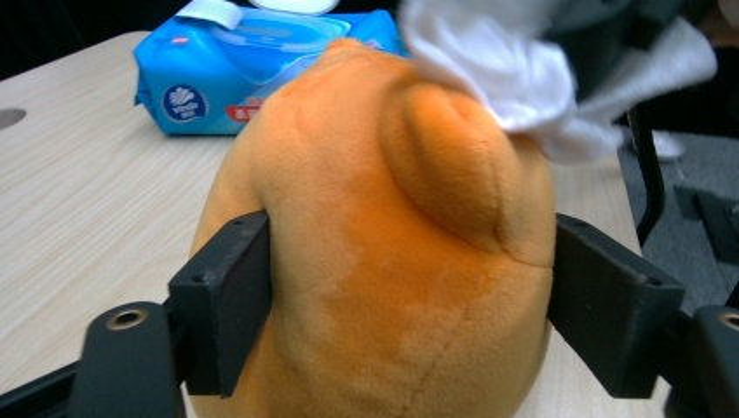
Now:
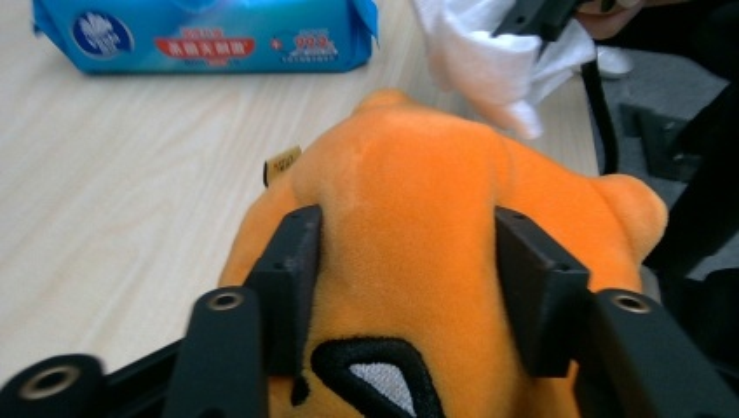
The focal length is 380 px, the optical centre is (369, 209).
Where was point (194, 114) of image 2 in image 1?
hidden
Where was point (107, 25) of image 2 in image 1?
[189, 95]
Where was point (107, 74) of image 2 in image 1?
[183, 135]
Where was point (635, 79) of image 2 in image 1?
[688, 162]
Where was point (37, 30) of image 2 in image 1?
[137, 102]
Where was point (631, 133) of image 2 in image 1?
[691, 216]
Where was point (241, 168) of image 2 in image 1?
hidden
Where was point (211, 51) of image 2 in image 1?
hidden
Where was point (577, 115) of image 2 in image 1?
[610, 175]
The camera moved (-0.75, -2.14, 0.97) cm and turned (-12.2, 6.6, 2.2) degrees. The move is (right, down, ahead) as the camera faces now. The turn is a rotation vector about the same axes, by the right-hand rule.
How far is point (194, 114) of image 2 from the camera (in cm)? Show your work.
Match in image 1: hidden, so can't triangulate
Depth ≈ 23.9 cm
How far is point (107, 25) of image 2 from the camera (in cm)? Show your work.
Match in image 1: (189, 95)
Lens distortion: small
With the camera's turn undone = (189, 95) rotated by (12.2, -6.6, -2.2) degrees = (104, -3)
Parallax in y = -3 − 25 = -28 px
Pixels from centre = -3 − 209 = -212 px
Depth = (focal length × move down − pixels from centre × move ahead) ÷ parallax = (380 × (-2.14) − (-212) × 0.97) ÷ (-28) = (-813.2 − (-205.64)) ÷ (-28) = -607.56 ÷ (-28) = 21.7 cm
